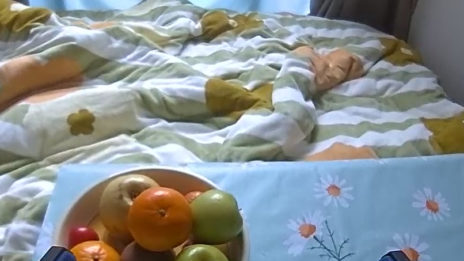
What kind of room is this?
It looks like a bedroom.
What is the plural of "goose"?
Geese
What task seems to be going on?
The gripper seems to be picking up or arranging fruit in a bowl.
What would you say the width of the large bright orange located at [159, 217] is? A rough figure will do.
6 cm
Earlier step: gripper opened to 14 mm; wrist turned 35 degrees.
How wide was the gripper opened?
14 mm
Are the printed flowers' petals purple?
No, they're white.
